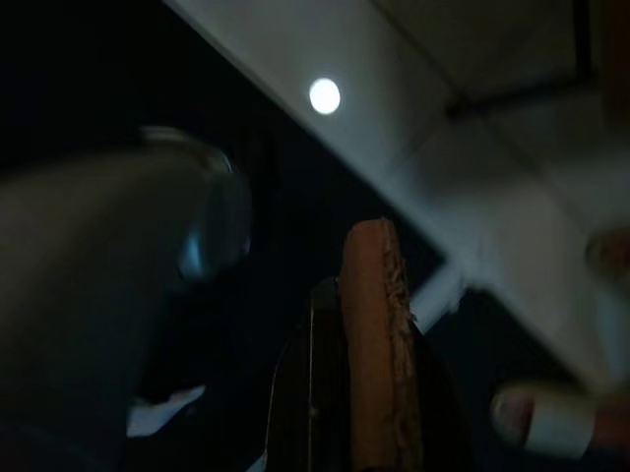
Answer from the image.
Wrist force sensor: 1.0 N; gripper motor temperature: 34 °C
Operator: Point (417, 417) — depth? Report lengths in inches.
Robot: That's 2.5 inches.
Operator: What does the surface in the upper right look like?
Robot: It looks like a pale tiled surface with dark lines between the tiles.
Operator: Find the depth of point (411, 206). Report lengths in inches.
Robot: It's roughly 27.1 inches from the lens.
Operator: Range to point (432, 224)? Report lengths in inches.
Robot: 26.2 inches.
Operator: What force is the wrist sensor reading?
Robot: The wrist force sensor reads 1.0 N.
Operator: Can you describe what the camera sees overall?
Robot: The view is very dim and partly blurred, with deep shadow over much of it. A long orange-brown piece with a rough edge sticks up near the bottom, and a pale tiled surface crosses the upper right. A bright round white spot shows near the top, and a large blurry grey shape is on the left.
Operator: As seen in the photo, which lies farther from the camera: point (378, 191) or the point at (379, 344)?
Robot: Point (378, 191) is more distant.
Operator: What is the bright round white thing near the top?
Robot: A spot of light
